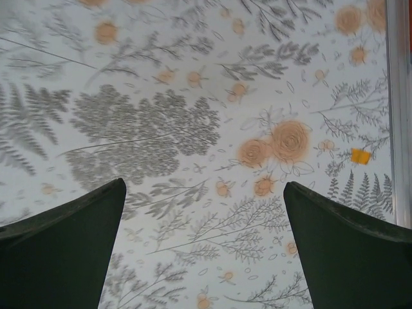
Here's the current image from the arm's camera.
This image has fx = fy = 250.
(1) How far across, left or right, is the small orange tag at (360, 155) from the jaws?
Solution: Roughly 17.6 cm to the right for the small orange tag at (360, 155).
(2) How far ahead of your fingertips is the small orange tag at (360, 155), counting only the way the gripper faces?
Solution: The small orange tag at (360, 155): 10.2 cm.
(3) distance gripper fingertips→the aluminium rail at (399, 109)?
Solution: 27.6 cm, roughly.
